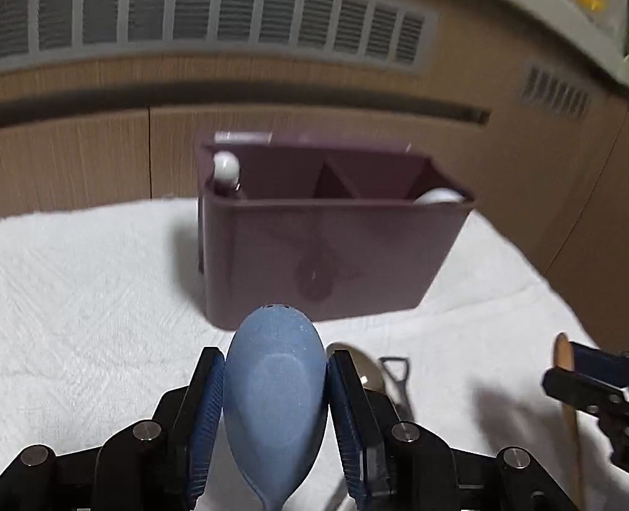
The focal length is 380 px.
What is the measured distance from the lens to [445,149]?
1.562 ft

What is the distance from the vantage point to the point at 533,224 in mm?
740

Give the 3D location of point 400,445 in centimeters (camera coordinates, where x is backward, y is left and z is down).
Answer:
(-7.5, -2.0, 4.1)

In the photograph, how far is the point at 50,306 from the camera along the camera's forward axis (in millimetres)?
222

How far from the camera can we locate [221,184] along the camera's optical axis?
0.23 metres

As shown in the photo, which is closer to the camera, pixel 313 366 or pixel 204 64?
pixel 313 366

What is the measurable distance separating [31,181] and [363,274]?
29.7cm

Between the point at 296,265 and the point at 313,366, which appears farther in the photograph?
the point at 296,265

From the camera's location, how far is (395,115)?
1.360ft

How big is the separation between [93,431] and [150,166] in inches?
9.40

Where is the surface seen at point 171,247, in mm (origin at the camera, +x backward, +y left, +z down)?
(-299, 118, -7)

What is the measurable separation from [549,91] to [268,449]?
25.69 inches

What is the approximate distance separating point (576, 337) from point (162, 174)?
0.44 m

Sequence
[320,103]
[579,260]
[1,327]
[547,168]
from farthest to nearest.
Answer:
[579,260]
[547,168]
[320,103]
[1,327]

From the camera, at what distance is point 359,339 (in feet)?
0.88

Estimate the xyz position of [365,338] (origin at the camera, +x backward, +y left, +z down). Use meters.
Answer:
(-0.270, -0.037, 0.060)

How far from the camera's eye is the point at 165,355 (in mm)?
221

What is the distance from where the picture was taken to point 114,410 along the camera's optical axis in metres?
0.18

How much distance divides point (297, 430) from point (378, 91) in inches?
14.54

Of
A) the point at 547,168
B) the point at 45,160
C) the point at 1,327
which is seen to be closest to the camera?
the point at 1,327

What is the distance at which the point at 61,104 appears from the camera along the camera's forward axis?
0.821 feet

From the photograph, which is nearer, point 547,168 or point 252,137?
point 252,137

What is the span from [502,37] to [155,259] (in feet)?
1.58
